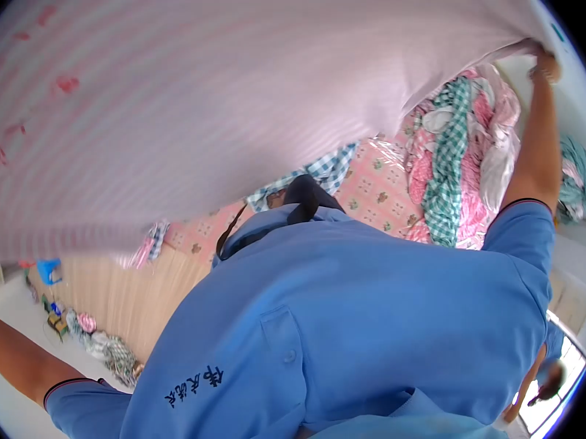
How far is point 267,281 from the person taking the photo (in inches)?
8.04

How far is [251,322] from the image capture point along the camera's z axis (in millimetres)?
176

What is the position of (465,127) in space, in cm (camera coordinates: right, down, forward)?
(106.9, -55.5, 97.7)

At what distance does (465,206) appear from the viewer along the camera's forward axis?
1258 mm

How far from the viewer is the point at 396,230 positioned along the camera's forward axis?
1391 millimetres

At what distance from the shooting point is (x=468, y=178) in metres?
1.128

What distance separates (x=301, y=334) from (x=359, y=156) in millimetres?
1257

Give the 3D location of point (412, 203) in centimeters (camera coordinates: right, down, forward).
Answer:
(79.0, -10.8, 133.3)

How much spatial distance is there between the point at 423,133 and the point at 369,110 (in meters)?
0.896

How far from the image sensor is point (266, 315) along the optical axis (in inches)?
7.08

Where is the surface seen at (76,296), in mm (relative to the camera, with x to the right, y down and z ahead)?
(-2442, 900, 1530)

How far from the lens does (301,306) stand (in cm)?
18.0

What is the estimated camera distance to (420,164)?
123.5 cm

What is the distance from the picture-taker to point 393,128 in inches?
28.17

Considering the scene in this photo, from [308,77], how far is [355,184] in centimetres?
100.9
